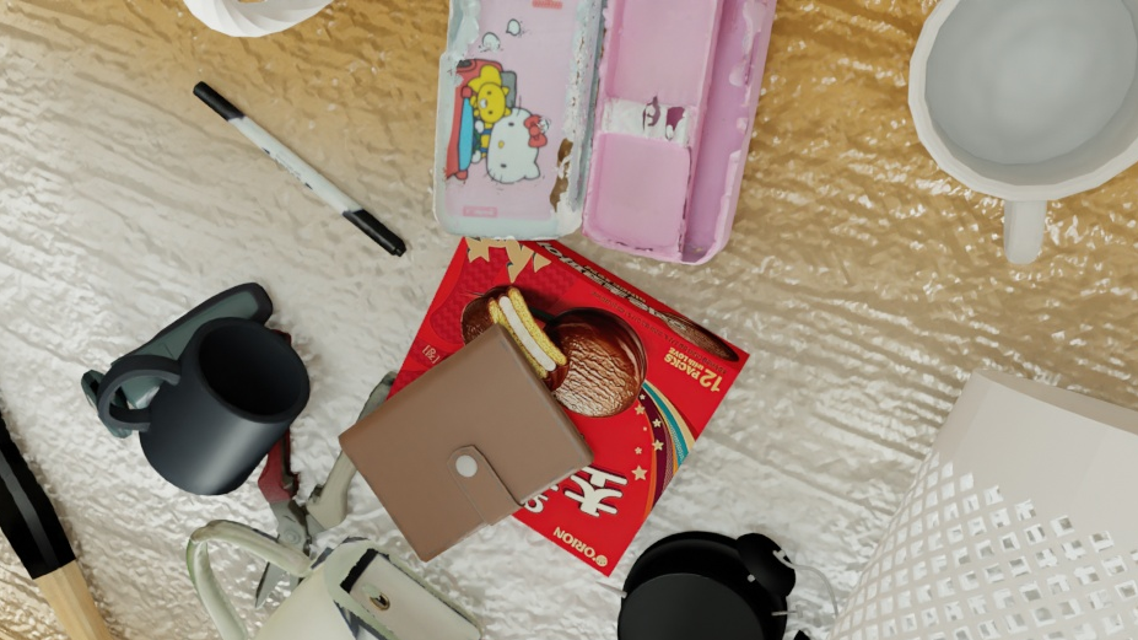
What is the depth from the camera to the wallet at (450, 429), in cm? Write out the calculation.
Edge pixels: (380, 504), (550, 390)
Actual span parallel to the image plane: about 10.8 cm
Apparent span = sqrt((550 - 380)^2 + (504 - 390)^2) = 205 px
Focal length: about 1130 px
Distance = focal length * actual span / apparent span = 1130 * 10.8 / 205 = 59.5 cm
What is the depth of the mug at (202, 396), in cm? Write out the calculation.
Edge pixels: (279, 333), (155, 471)
Actual span parallel to the image plane: about 10.3 cm
Apparent span = sqrt((279 - 155)^2 + (471 - 333)^2) = 186 px
Distance = focal length * actual span / apparent span = 1130 * 10.3 / 186 = 62.6 cm
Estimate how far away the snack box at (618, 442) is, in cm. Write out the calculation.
Edge pixels: (429, 304), (683, 463)
Actual span parallel to the image plane: about 15.8 cm
Apparent span = sqrt((683 - 429)^2 + (463 - 304)^2) = 300 px
Distance = focal length * actual span / apparent span = 1130 * 15.8 / 300 = 59.5 cm
